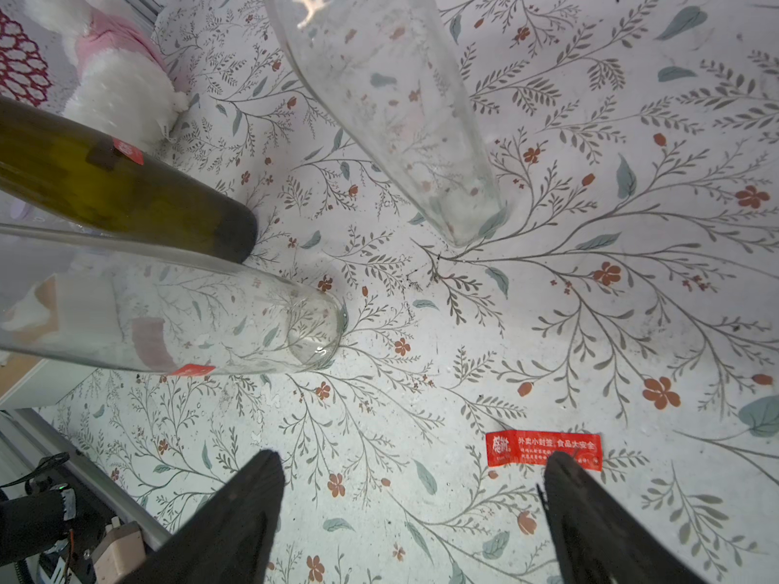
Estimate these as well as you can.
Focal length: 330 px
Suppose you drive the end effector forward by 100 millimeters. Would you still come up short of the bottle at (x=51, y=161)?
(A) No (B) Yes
B
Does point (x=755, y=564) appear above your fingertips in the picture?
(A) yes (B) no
B
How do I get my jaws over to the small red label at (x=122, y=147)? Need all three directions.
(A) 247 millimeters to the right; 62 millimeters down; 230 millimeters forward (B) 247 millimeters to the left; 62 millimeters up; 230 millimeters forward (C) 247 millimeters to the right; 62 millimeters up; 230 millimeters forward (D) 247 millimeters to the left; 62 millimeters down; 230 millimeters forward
B
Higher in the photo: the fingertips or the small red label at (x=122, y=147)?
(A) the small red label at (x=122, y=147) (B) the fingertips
A
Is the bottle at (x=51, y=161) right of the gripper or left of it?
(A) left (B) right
A
